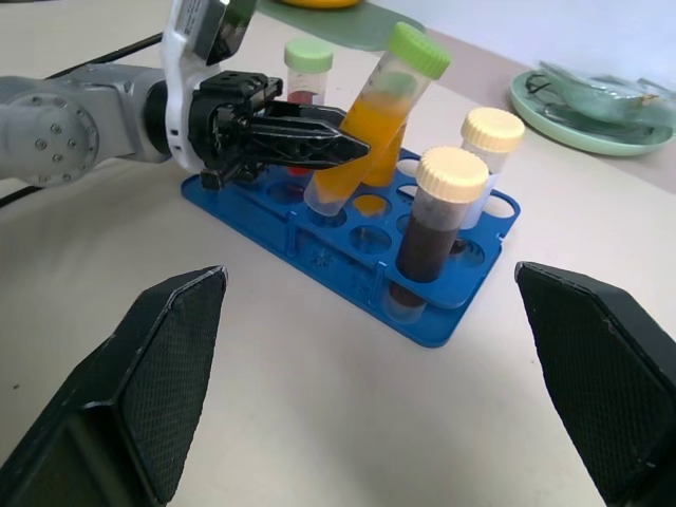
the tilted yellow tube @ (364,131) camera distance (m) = 0.241
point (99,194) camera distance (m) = 0.331
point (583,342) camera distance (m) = 0.074
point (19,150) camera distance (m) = 0.220
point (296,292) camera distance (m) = 0.285
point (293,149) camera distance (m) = 0.241
